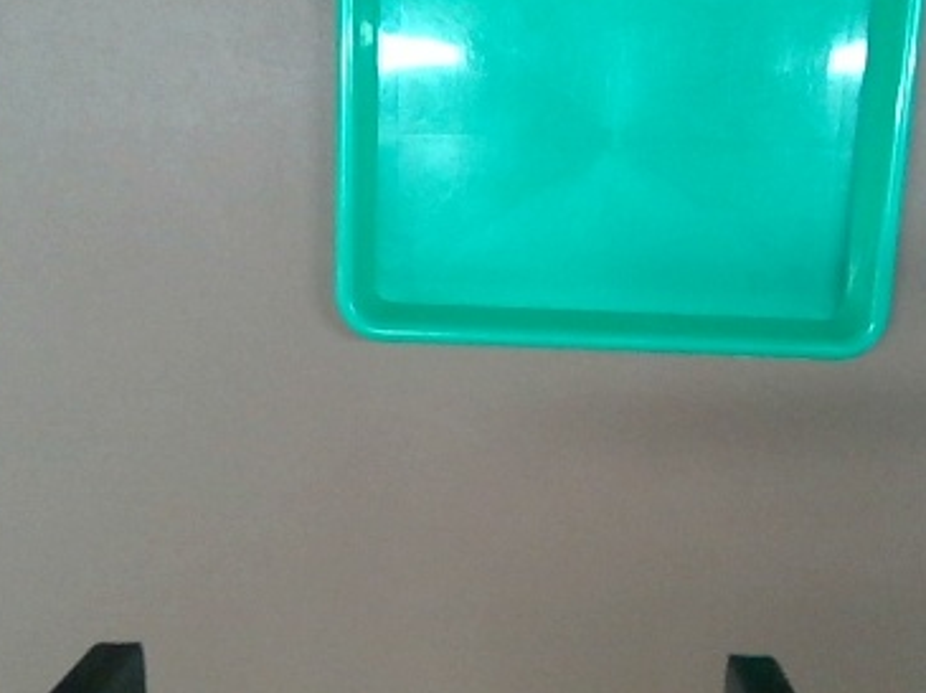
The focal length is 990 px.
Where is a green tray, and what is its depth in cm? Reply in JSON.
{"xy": [356, 130], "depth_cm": 59.0}
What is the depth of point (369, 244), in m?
0.612
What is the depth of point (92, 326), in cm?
63.2
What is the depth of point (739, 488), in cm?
64.8
